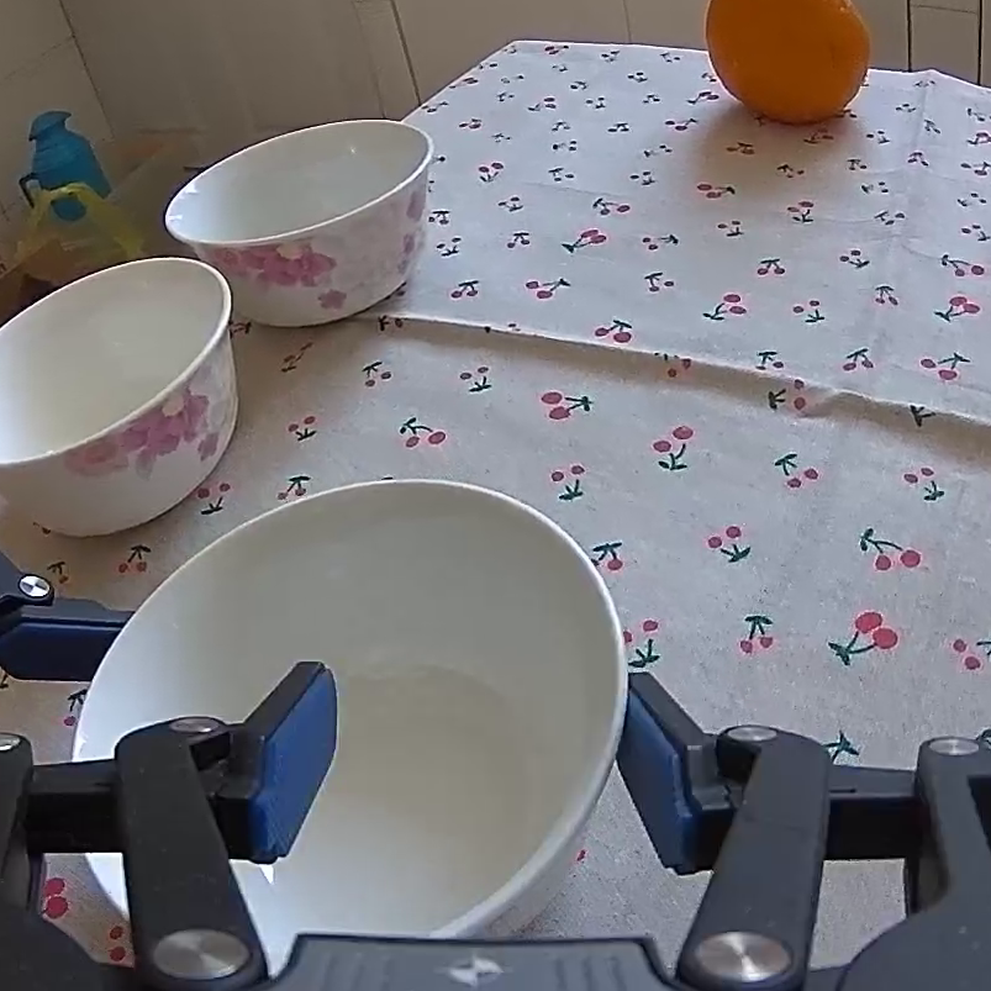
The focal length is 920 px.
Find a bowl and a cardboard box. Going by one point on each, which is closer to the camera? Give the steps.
Bowl: at (302, 251), depth ≈ 31.2 cm
Cardboard box: at (48, 267), depth ≈ 103.5 cm
Compare the depths: 31.2 < 103.5
Closer to the camera: bowl
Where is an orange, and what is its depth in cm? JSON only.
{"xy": [783, 27], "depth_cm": 37.6}
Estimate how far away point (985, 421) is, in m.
0.248
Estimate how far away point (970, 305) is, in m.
0.295
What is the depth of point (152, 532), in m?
0.294
